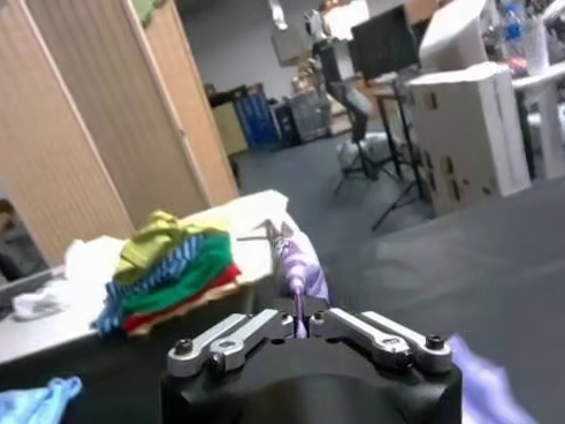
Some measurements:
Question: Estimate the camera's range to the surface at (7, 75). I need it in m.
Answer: 1.80 metres

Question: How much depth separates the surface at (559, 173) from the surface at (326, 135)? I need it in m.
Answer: 4.75 metres

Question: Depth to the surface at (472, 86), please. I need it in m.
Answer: 1.27 metres

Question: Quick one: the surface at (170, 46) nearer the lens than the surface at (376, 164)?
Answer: yes

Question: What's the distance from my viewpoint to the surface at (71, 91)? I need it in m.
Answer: 1.97 metres

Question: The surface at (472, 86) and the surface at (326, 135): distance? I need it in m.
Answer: 5.07 metres

